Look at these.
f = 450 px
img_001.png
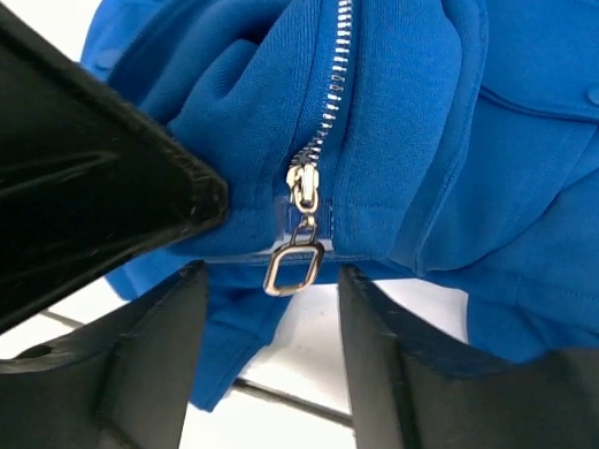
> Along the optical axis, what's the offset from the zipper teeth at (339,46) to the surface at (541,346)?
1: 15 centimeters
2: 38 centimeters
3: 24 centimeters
1
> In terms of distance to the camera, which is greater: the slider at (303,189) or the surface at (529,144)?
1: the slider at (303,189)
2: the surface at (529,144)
2
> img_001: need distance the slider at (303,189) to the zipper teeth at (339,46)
4 centimeters.
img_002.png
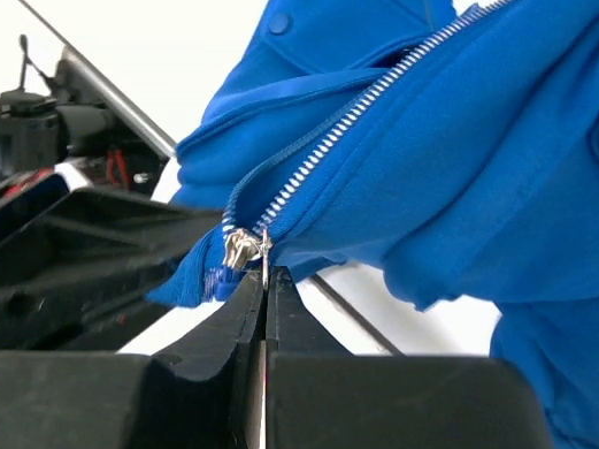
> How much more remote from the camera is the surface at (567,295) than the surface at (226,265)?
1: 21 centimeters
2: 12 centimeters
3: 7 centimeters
2
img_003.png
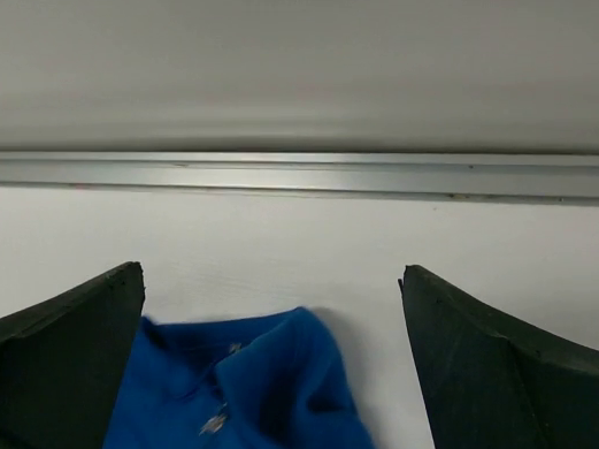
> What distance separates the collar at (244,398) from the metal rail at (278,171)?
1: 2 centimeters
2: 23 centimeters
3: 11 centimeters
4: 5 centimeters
2
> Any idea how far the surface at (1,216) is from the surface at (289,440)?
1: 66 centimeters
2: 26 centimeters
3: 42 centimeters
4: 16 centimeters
3
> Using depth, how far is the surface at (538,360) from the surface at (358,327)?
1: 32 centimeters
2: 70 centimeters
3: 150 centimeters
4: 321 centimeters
1
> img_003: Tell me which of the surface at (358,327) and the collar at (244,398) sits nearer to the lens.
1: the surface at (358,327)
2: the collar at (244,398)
2
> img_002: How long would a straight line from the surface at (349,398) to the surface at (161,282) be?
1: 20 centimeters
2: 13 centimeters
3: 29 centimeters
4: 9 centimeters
2
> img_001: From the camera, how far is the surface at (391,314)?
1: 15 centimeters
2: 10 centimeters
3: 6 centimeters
2
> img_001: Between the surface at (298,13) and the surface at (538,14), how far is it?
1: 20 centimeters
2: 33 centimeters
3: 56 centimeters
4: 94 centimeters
1
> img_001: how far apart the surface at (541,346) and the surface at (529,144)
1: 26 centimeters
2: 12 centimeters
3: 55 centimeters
2
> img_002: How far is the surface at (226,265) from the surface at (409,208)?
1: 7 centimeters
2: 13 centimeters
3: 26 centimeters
1
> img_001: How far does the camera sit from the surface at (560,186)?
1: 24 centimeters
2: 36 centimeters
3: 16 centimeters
1
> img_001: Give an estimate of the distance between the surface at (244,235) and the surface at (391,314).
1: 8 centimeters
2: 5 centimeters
2
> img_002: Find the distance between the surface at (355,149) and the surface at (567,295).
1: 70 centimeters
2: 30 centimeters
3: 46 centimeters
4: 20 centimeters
4
